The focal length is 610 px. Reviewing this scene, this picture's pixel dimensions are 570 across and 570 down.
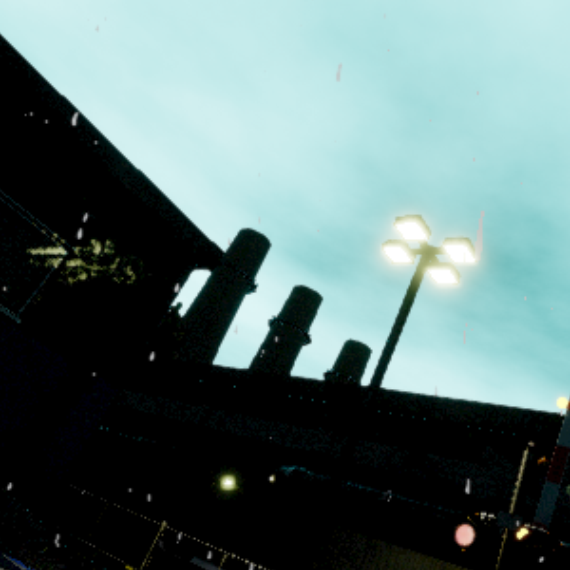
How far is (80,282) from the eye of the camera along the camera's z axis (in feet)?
64.2

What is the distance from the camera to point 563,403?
32.5ft

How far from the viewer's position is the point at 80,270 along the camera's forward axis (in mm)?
19551

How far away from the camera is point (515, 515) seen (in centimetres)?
921

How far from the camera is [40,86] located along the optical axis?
57.7 ft

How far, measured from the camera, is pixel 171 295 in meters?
21.2

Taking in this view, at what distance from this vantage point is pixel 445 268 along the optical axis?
14.8 m
